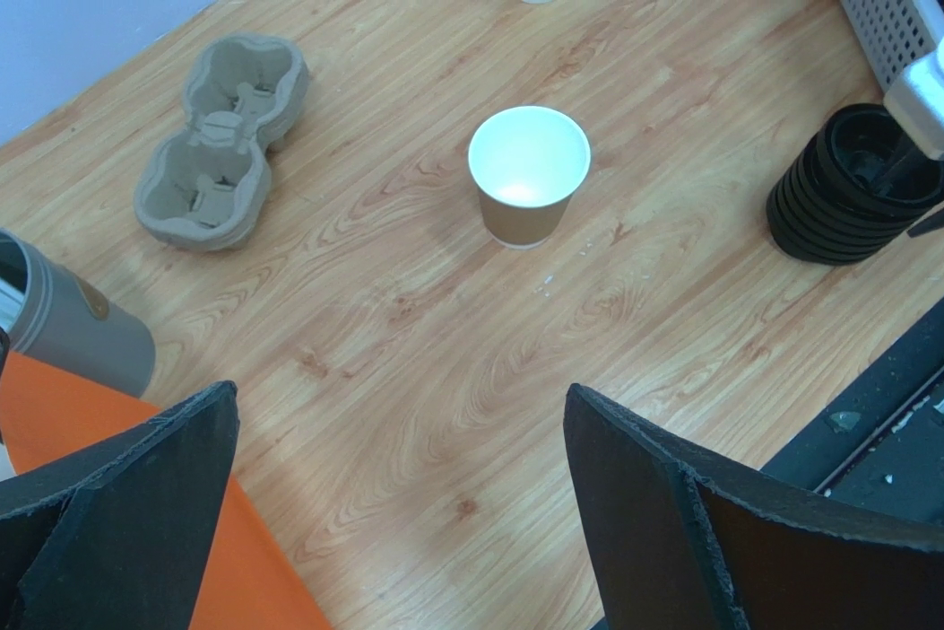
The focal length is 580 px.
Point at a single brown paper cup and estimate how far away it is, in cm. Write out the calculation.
Location: (527, 168)
Opposite edges: (470, 141), (570, 200)
Size in pixels = sqrt((570 - 470)^2 + (200 - 141)^2) = 116 px
Actual size ≈ 8.9 cm
Depth = focal length * actual size / size in pixels = 580 * 8.9 / 116 = 44.5 cm
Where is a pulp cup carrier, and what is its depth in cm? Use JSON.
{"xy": [219, 141], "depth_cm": 50.2}
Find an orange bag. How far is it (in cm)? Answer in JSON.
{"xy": [224, 580], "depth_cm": 32.4}
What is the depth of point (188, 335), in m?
0.51
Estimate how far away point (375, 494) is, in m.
0.45
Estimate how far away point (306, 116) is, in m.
0.58
